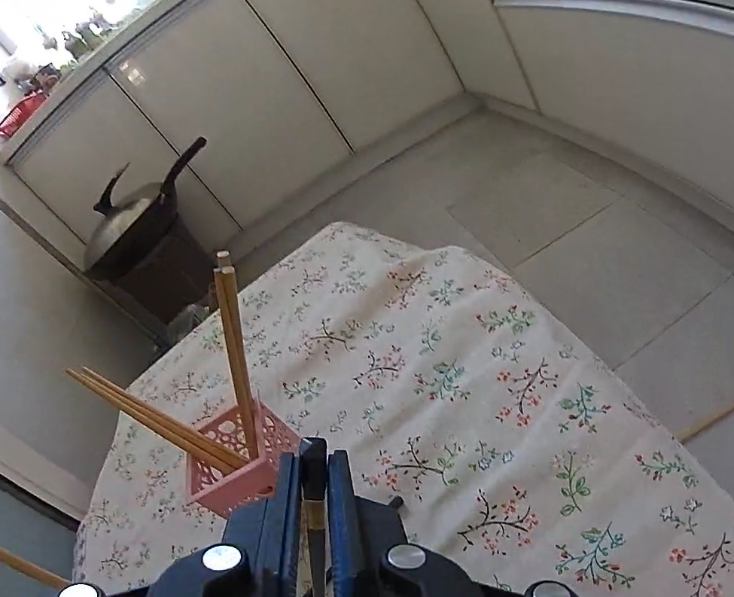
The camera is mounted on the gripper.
Measured point to point, the counter at pixel (178, 18) and the tiled floor at pixel (624, 217) are 113.3 centimeters apart.
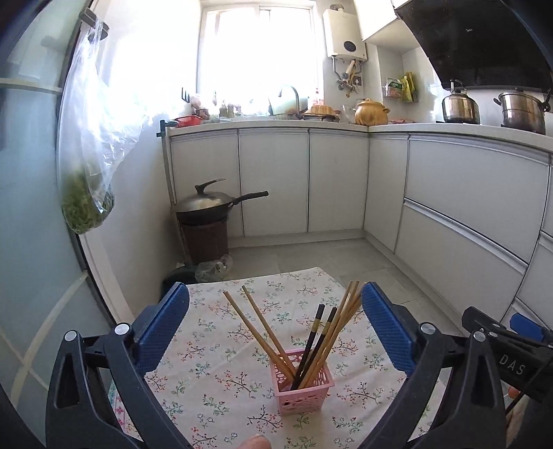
Measured point to point, the point at (394, 98) and the point at (189, 129) are 150.7 centimeters apart.
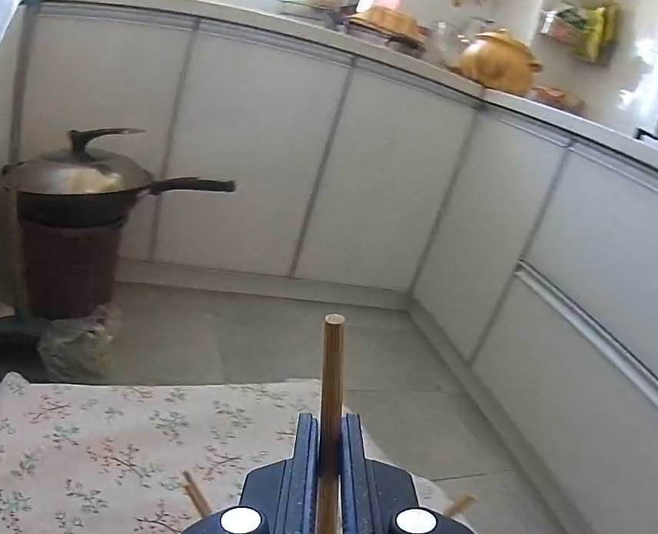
Measured point to point, the point at (18, 2) and the brown bin at pixel (68, 263) are 75.2 centimeters apart.
